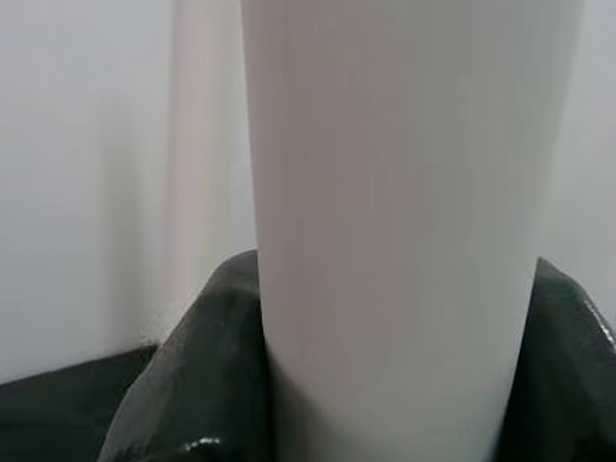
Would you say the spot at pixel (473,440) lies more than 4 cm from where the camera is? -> yes
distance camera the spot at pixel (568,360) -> around 6.0 cm
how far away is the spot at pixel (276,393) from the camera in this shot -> around 6.9 cm
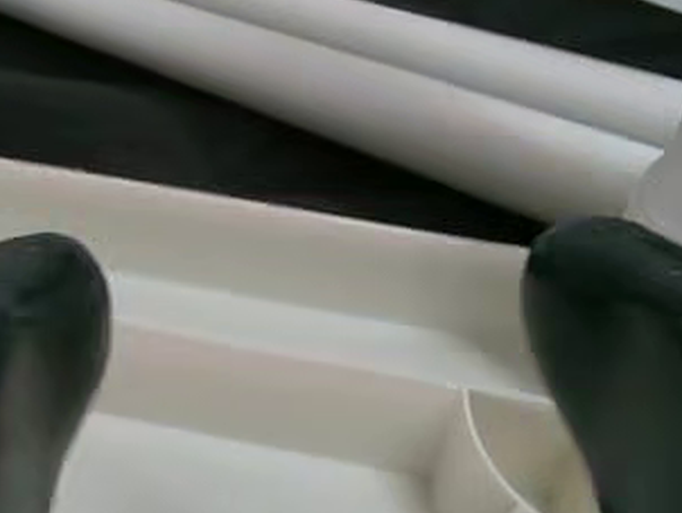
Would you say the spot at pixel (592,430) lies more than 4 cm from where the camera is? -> yes
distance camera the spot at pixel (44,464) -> around 8.0 cm
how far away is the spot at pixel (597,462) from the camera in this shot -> around 9.2 cm
